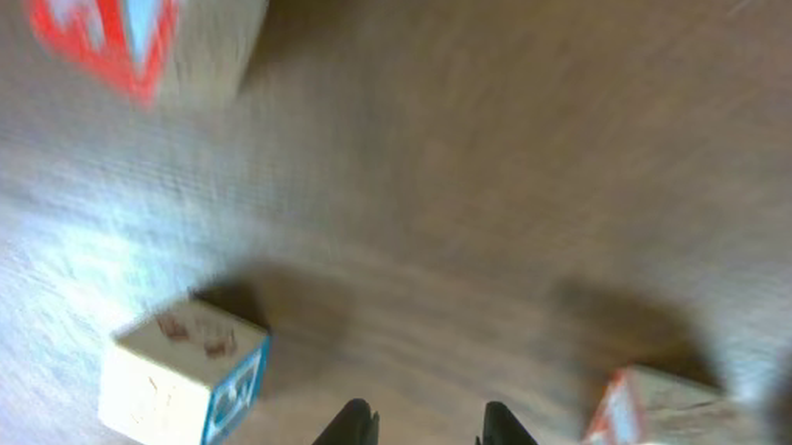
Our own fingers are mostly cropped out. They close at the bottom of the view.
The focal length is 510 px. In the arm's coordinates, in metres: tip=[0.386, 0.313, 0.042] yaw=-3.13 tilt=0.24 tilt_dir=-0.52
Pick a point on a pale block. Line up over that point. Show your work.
Pale block: pixel (184, 366)
Spot straight below the gripper: (460, 316)
Error right in the image: about -0.067 m
Error up in the image: about -0.008 m
Image right, in the arm's axes = (cos(yaw), sin(yaw)) = (cos(-3.13), sin(-3.13)) = (-1.000, -0.012)
Image up, in the arm's axes = (-sin(yaw), cos(yaw)) = (0.012, -1.000)
Move = error right * image right + error up * image up = -0.067 * (-1.000, -0.012) + (-0.008) * (0.012, -1.000) = (0.067, 0.009) m
Target = tip + move = (0.386, 0.313) + (0.067, 0.009) = (0.453, 0.322) m
Length of the move = sqrt(0.067^2 + 0.009^2) = 0.068 m
Lined up already (within 0.02 m)? 0.068 >= 0.02, so no
